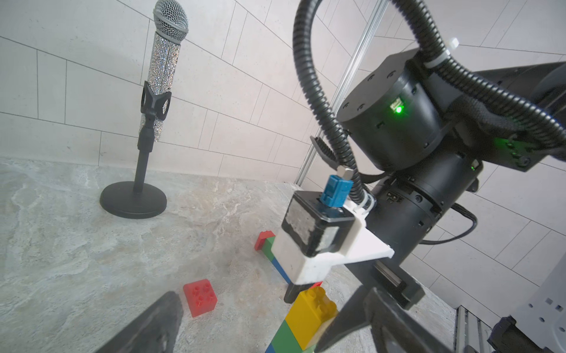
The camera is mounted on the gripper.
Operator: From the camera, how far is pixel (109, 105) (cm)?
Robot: 43.6 centimeters, roughly.
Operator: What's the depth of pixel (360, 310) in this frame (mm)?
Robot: Approximately 168 millimeters.
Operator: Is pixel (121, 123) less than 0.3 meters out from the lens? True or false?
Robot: False.
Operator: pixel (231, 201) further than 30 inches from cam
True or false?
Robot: False.
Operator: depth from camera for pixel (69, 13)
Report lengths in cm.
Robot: I'd say 34.9 centimeters.
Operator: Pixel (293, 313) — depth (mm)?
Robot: It's roughly 208 millimeters from the lens.
